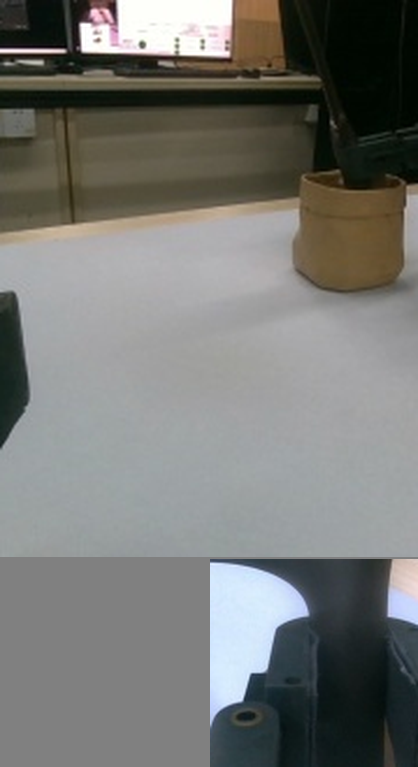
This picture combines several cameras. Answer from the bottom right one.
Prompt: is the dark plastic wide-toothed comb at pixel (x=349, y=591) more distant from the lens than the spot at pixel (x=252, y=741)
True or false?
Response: True.

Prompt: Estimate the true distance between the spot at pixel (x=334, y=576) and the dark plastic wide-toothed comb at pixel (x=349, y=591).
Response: 0.5 centimeters.

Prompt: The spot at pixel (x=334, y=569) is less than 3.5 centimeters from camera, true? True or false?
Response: False.

